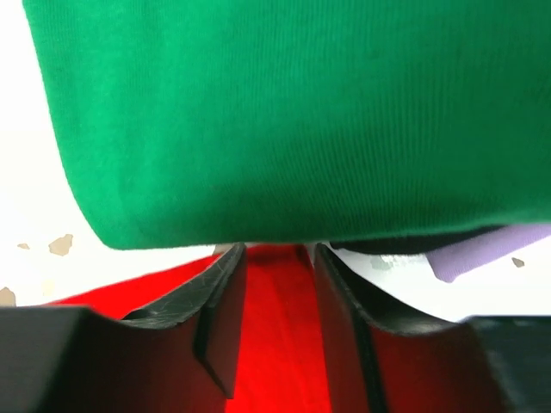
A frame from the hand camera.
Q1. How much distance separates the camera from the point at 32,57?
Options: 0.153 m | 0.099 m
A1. 0.153 m

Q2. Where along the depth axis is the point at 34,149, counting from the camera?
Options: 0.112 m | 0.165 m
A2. 0.165 m

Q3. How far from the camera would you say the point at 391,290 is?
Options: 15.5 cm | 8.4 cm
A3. 15.5 cm

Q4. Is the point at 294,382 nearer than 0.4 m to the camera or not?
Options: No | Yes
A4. Yes

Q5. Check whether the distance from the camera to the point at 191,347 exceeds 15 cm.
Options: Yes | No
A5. No

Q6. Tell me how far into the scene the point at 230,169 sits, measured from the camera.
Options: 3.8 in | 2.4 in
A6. 2.4 in

